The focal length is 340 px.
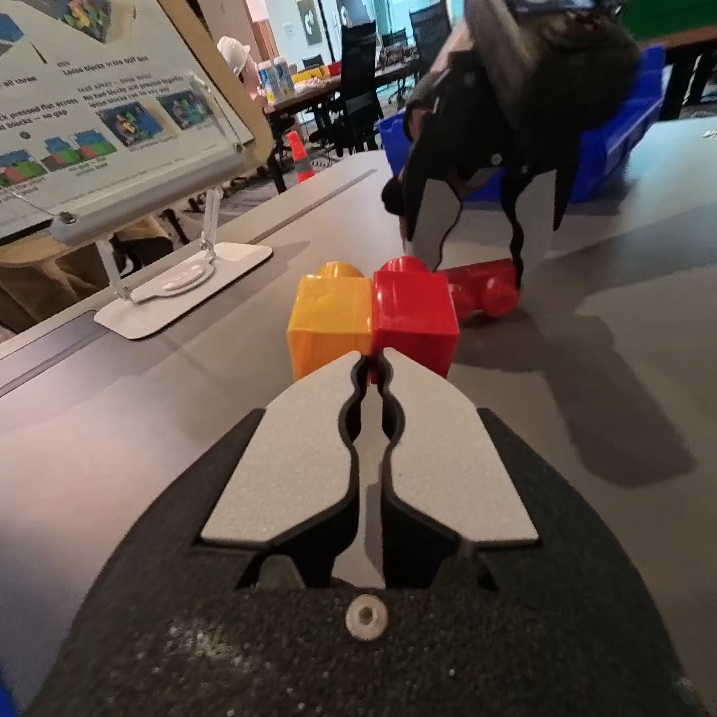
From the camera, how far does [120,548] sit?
0.062 metres

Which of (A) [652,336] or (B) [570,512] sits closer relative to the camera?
(B) [570,512]

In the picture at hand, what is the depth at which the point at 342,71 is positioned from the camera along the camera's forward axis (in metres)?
2.539

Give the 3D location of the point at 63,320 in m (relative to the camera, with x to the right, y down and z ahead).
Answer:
(-0.428, -0.051, 0.528)

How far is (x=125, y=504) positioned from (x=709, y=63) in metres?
3.877

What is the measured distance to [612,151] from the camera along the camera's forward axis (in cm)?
35.4

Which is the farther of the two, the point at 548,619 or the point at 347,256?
the point at 347,256

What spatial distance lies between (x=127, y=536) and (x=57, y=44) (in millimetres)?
491

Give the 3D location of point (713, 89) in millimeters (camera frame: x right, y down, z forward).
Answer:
(2778, -2078, 2690)

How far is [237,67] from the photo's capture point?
2390mm

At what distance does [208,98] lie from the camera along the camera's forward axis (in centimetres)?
42.3

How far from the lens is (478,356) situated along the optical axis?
0.250 metres

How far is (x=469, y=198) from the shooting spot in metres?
0.475

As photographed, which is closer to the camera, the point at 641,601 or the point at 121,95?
the point at 641,601

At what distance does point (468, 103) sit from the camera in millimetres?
196

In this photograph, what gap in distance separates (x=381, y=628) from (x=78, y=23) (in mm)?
549

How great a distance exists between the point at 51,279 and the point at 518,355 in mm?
1569

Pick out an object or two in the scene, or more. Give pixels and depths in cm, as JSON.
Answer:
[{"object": "orange block", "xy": [328, 319], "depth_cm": 13.0}, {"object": "blue bin", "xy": [620, 146], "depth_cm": 36.5}, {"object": "stand", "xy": [151, 211], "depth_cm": 37.2}, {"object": "grey table", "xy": [629, 279], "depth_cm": 27.1}, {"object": "red block", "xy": [415, 319], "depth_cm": 12.5}]
